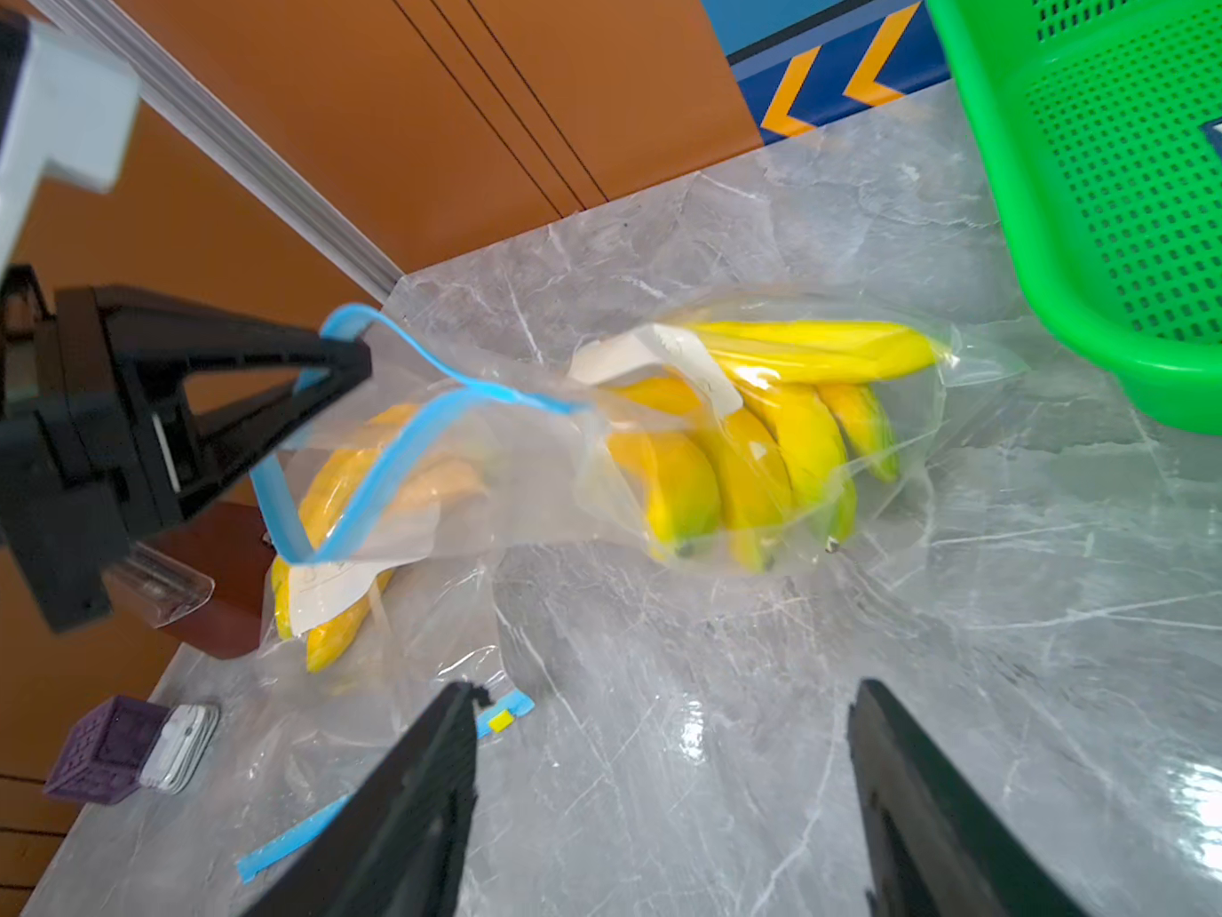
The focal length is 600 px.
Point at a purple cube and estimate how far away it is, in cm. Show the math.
Pixel: (107, 746)
Edges: (69, 735), (142, 766)
Apparent size = sqrt((142 - 69)^2 + (766 - 735)^2) = 79 px
Actual size ≈ 6.7 cm
Depth = focal length * actual size / apparent size = 600 * 6.7 / 79 = 50.9 cm
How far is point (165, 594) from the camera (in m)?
0.502
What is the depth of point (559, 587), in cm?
40.5
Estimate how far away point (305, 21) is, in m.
0.627
